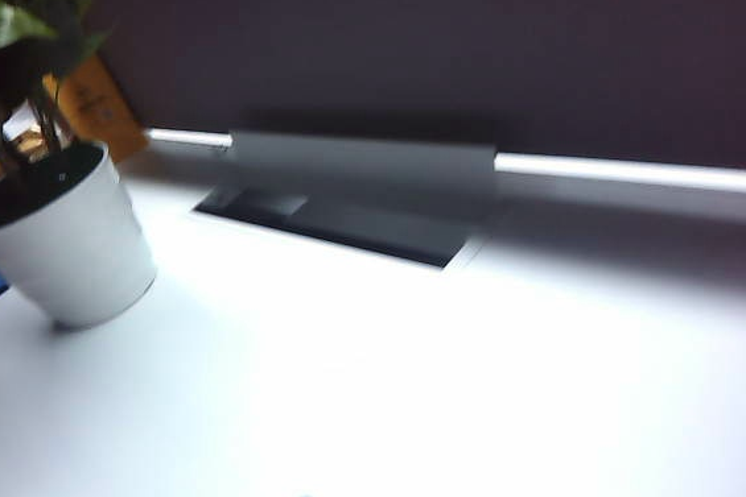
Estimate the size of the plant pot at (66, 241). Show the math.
Actual size ~ 15.5 cm
Edges: (25, 180), (97, 323)
Size in pixels = sqrt((97 - 25)**2 + (323 - 180)**2) = 160 px
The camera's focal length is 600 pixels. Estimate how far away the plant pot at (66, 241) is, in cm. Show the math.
Depth = focal length * actual size / size in pixels = 600 * 15.5 / 160 = 58.1 cm
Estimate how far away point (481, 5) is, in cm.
46.2
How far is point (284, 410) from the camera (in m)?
0.424
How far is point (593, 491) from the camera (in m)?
0.308
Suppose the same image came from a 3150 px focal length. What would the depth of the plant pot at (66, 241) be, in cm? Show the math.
Depth = focal length * actual size / size in pixels = 3150 * 15.5 / 160 = 305.2 cm
